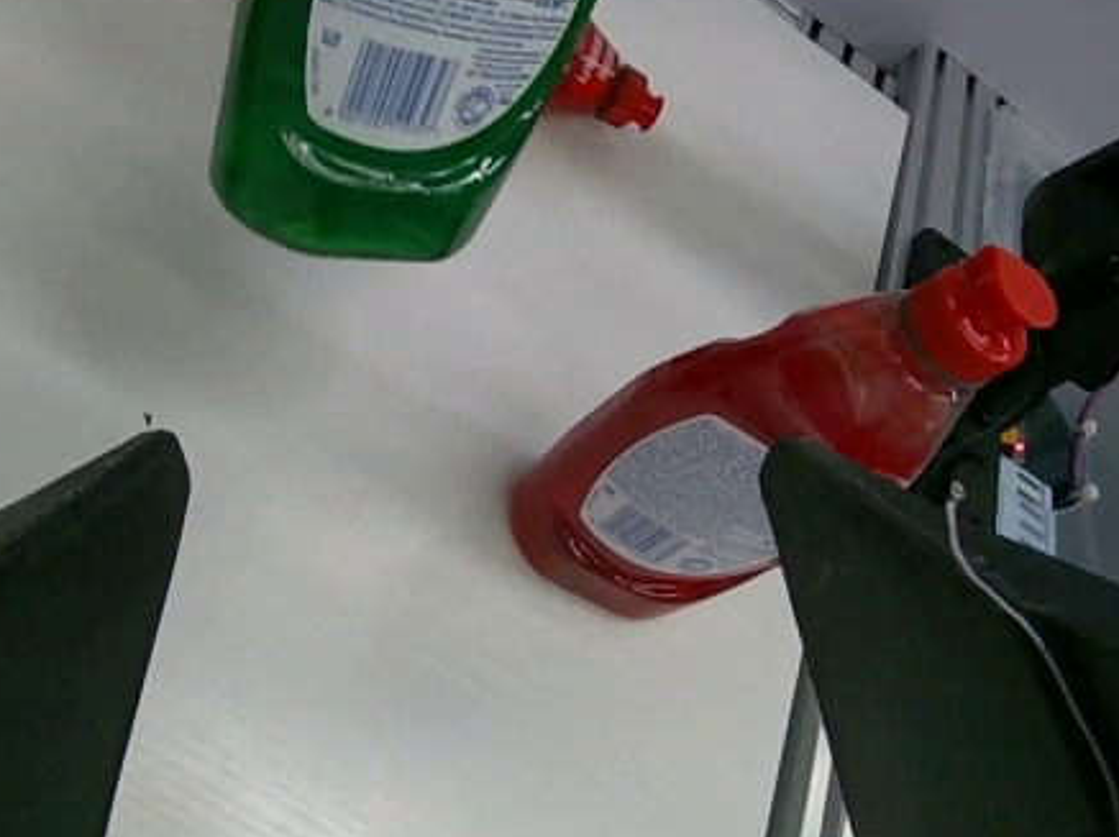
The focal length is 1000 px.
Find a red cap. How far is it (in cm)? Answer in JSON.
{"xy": [971, 310], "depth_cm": 24.8}
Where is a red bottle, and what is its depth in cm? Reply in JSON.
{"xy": [636, 515], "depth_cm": 34.0}
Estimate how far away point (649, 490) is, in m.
0.330
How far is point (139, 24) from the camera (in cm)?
41.8
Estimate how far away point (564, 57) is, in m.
0.268
